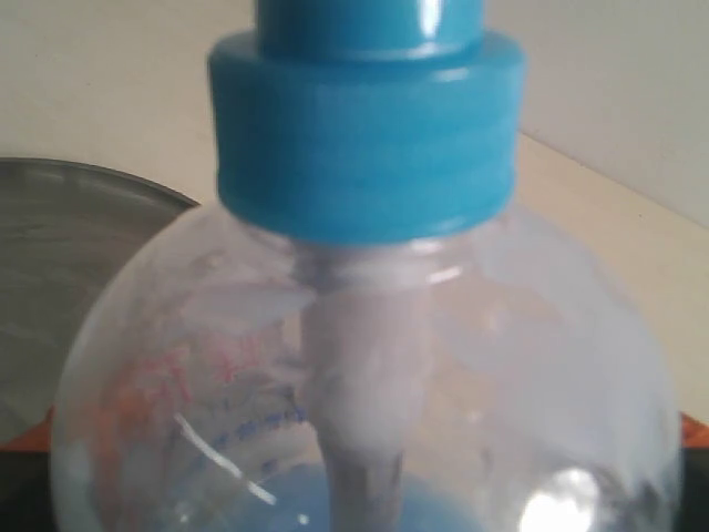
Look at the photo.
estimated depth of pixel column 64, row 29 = 41.1 cm
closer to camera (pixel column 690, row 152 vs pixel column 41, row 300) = pixel column 41, row 300
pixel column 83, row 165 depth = 30.6 cm
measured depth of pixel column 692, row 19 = 36.4 cm
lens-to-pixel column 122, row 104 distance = 37.0 cm
